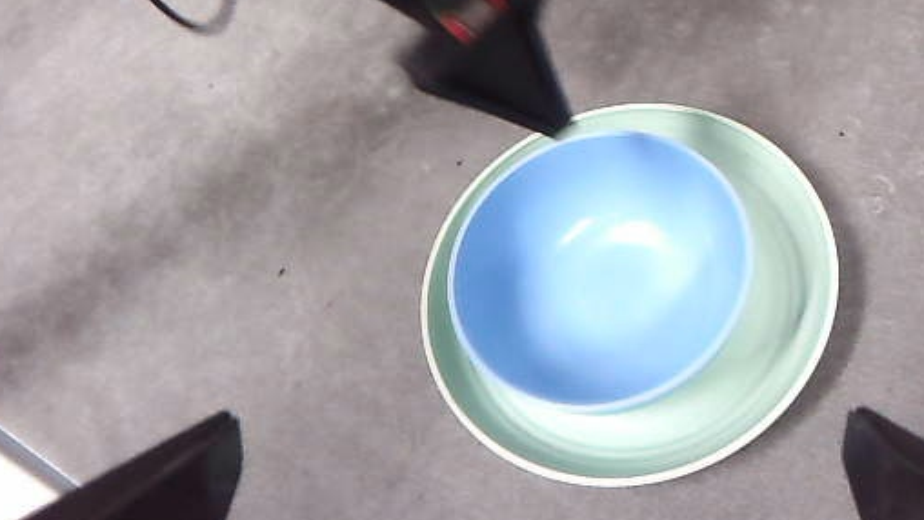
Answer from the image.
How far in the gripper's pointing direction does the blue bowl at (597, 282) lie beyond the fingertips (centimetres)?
27.6
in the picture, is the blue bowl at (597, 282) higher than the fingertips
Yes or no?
yes
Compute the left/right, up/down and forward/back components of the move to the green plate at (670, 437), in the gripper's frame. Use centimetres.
5.6 to the right / 14.1 down / 20.2 forward
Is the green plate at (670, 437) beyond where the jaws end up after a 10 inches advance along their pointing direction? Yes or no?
no
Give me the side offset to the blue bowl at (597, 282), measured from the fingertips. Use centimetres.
2.8 to the right
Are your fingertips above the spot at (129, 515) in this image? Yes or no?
yes
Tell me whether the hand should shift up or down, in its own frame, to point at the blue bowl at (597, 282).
down
